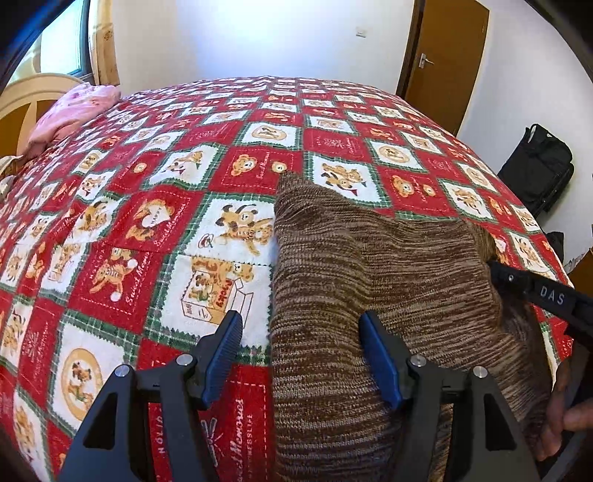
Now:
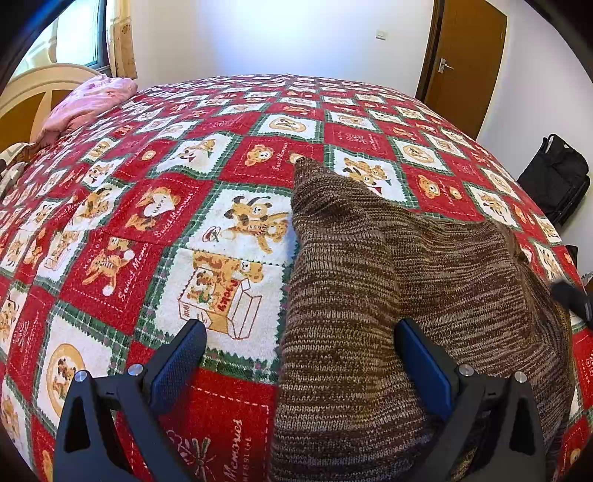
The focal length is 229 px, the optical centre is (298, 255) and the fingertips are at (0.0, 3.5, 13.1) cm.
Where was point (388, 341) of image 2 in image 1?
[354, 324]
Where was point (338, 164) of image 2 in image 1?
[317, 170]
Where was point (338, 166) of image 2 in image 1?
[317, 171]
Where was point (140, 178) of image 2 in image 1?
[134, 191]
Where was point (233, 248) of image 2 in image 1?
[226, 253]
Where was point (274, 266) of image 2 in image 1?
[262, 267]
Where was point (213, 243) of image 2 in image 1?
[208, 249]
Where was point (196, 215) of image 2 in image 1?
[191, 224]
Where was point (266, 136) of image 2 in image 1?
[250, 146]
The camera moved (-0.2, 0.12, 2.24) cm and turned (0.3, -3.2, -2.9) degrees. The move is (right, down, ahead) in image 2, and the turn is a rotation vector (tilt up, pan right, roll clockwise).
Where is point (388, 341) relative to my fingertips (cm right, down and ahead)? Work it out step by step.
Same point in image 1: (354, 324)
Lens distortion: too large to triangulate
Depth ≈ 9.2 cm
Right of the camera ≈ 4.0 cm
Down from the camera ≈ 3.9 cm
From the fingertips = (right, down, depth) − fingertips = (4.0, 3.9, 9.2) − (0.0, 3.5, 13.1) = (4.0, 0.4, -3.9) cm
Between the fingers? maybe
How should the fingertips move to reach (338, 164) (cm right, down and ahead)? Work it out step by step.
Same point in image 1: (317, 170)
Lens distortion: small
Corrected for the turn = (317, 170) rotated by (-0.3, 3.2, 2.9) degrees = (334, 172)
Parallax in y = 172 − 164 = 8 px, too small to triangulate
Depth ≈ 22.6 cm
Right of the camera ≈ 4.3 cm
Down from the camera ≈ -9.6 cm
From the fingertips = (right, down, depth) − fingertips = (4.3, -9.6, 22.6) − (0.0, 3.5, 13.1) = (4.3, -13.1, 9.5) cm
Between the fingers? no
